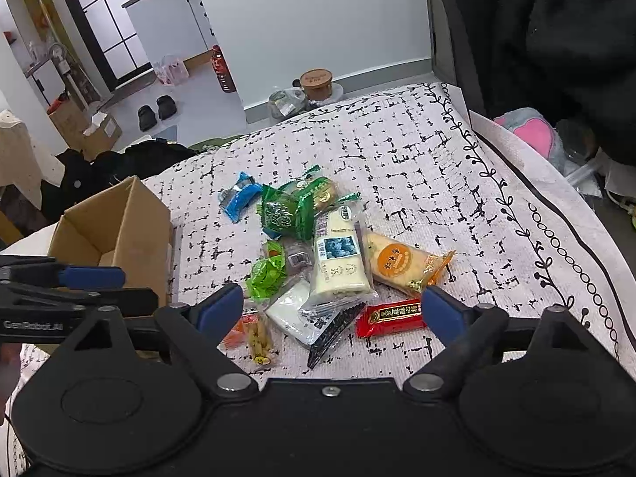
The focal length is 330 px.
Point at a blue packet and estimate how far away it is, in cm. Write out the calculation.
Position in the image: (235, 199)
Edge pixels: (224, 211), (254, 179)
Size in the image = sqrt((254 - 224)**2 + (211 - 179)**2) = 44 px
True size ~ 5.5 cm
Depth = focal length * true size / size in the image = 330 * 5.5 / 44 = 41.2 cm
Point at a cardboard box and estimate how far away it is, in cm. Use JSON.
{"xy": [113, 225], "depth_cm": 38.5}
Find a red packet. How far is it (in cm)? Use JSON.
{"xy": [401, 316], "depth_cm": 24.7}
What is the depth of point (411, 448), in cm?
4.0
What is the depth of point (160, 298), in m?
0.307
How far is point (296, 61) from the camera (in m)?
1.342
